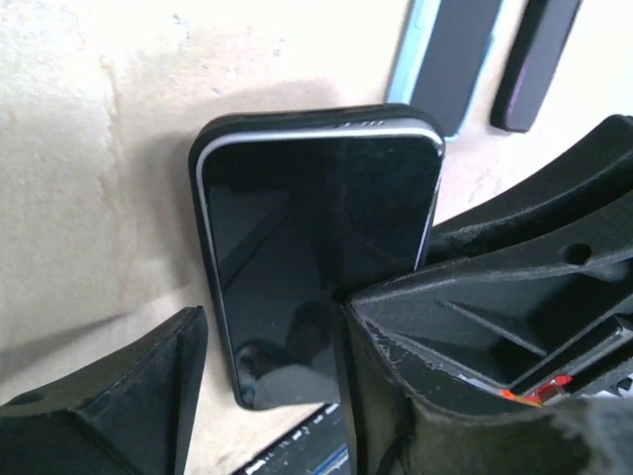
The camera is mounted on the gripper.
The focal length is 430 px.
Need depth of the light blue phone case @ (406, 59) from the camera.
7.9 in
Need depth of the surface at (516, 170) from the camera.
16.6 in
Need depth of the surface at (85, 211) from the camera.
4.8 in
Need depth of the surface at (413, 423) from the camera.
2.9 in
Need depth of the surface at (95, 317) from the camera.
5.3 in
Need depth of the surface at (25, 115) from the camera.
4.0 in
